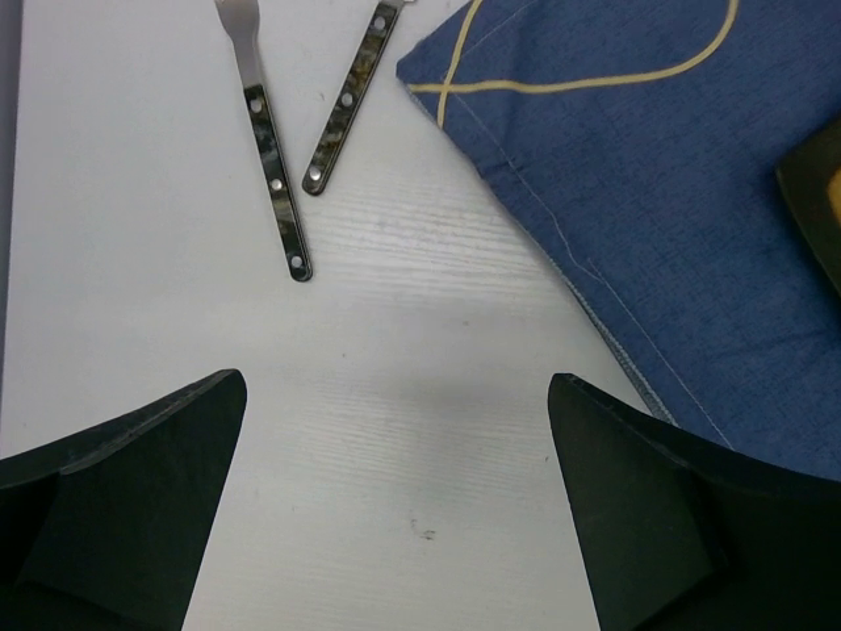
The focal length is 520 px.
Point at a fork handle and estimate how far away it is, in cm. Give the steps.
Pixel: (279, 183)
Opposite edges: (253, 86), (303, 280)
Size in pixels = √((303 - 253)² + (280 - 86)²) = 200 px
Actual size ≈ 11.5 cm
Distance = focal length × actual size / size in pixels = 520 × 11.5 / 200 = 29.9 cm
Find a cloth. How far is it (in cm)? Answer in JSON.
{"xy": [635, 171], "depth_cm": 28.2}
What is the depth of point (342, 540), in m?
0.314
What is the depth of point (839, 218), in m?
0.258
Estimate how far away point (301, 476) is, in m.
0.315
